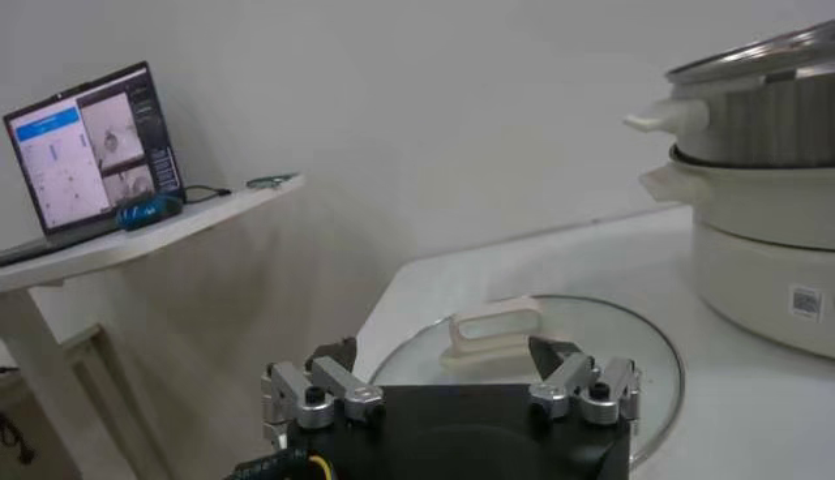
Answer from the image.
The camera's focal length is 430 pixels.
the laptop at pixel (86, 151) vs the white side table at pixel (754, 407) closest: The white side table
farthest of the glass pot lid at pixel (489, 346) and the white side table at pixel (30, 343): The white side table
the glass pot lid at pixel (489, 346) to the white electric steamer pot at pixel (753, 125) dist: 258 mm
